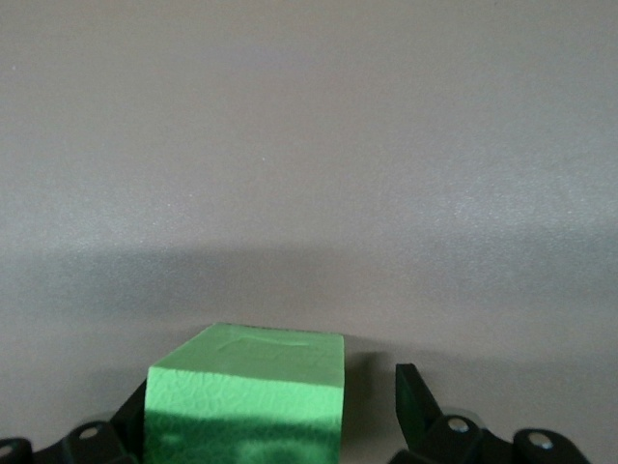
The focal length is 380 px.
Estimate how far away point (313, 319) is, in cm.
17.0
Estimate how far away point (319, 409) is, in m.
0.108
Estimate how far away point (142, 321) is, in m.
0.177
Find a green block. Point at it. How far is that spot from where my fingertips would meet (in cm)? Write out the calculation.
Where the fingertips would meet: at (286, 369), depth ≈ 16.4 cm
Green block: at (243, 395), depth ≈ 11.0 cm
Ahead = object depth − fingertip depth = 11.0 − 16.4 = -5.4 cm
Right of the fingertips ≈ -0.9 cm
Down from the fingertips ≈ -1.2 cm
Total distance = √(ahead² + right² + down²) = √((-5.4)² + (-0.9)² + (-1.2)²) = 5.6 cm
